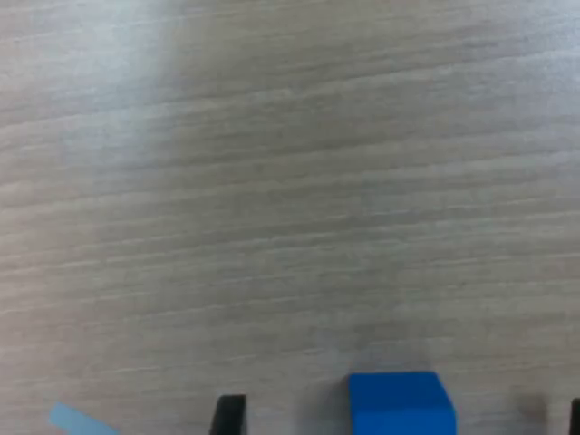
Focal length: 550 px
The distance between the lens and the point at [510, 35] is 152mm.
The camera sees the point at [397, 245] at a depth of 159mm.
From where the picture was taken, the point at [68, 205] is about 164mm away.
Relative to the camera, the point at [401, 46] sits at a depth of 154mm.
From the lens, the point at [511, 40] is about 152mm away.
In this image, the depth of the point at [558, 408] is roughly 161mm.
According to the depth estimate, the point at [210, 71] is 158mm from the camera.
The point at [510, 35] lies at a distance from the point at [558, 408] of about 106mm.
